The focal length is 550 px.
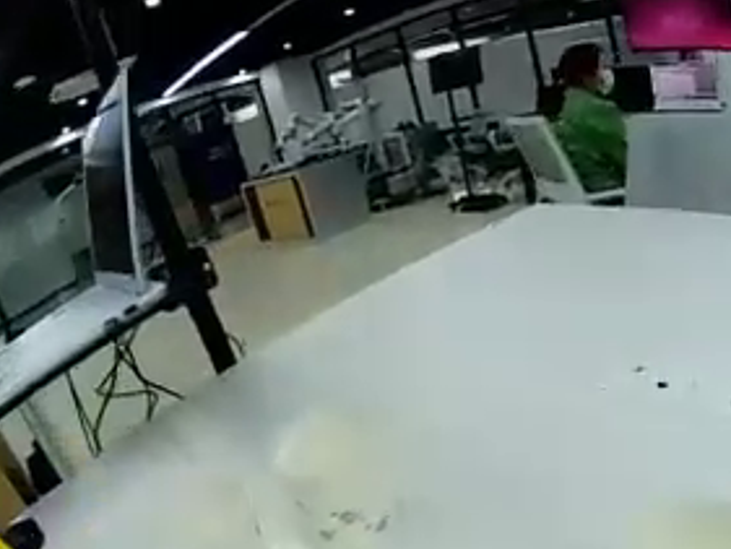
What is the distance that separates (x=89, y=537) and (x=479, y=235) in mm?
812

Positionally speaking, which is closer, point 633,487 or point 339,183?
point 633,487

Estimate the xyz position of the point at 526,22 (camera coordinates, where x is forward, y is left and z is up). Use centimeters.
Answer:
(471.0, -142.7, 252.0)

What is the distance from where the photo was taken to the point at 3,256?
187.55 inches

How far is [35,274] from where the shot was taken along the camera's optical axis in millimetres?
4987

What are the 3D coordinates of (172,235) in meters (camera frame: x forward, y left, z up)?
(0.707, 0.256, 0.063)

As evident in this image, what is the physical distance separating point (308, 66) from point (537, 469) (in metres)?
6.312

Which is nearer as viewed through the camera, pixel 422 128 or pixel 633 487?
pixel 633 487

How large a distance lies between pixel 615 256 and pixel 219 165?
5800 millimetres

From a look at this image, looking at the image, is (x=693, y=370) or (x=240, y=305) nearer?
(x=693, y=370)

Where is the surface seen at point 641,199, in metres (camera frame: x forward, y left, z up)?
(0.973, -0.525, 0.176)

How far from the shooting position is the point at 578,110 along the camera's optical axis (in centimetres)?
181.5

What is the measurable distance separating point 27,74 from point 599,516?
17.914 ft

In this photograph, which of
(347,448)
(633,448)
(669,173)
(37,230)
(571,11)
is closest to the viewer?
(347,448)

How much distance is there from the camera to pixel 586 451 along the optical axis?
1.181 feet

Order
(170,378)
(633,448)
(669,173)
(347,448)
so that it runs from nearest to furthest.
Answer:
(347,448) < (633,448) < (669,173) < (170,378)

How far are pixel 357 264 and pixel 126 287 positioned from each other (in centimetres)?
308.9

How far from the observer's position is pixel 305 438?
332 mm

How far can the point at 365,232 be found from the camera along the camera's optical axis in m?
4.586

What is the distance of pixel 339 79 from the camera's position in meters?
6.059

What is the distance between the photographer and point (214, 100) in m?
5.927

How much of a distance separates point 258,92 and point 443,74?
283.6cm

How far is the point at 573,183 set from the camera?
1786 mm
